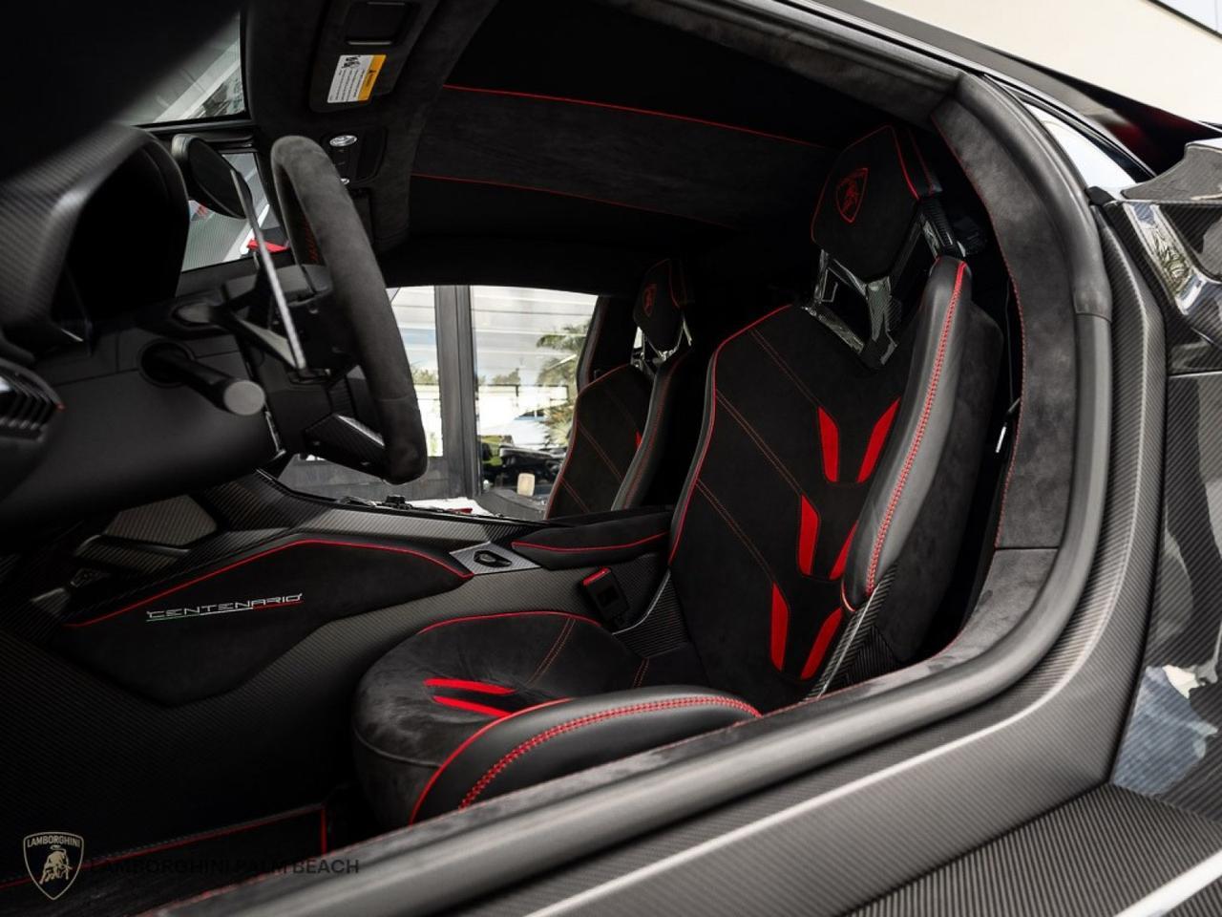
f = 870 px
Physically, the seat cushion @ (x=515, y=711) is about 42.7cm in length.
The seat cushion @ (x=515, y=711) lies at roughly 100.9cm from the camera.
